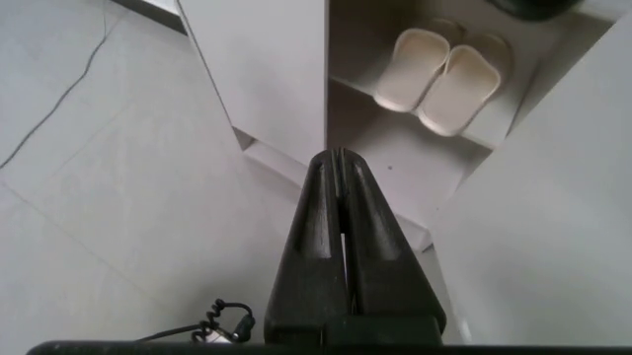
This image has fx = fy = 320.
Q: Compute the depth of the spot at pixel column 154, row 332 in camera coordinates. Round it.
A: Maybe 0.74 meters.
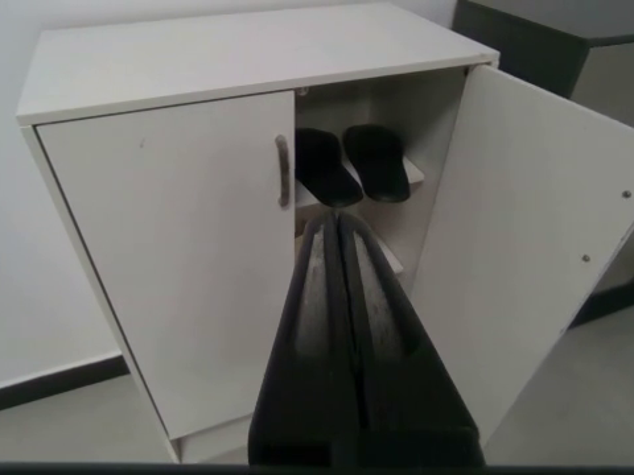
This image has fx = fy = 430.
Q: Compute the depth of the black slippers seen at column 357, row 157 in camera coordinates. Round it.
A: Maybe 0.66 meters.
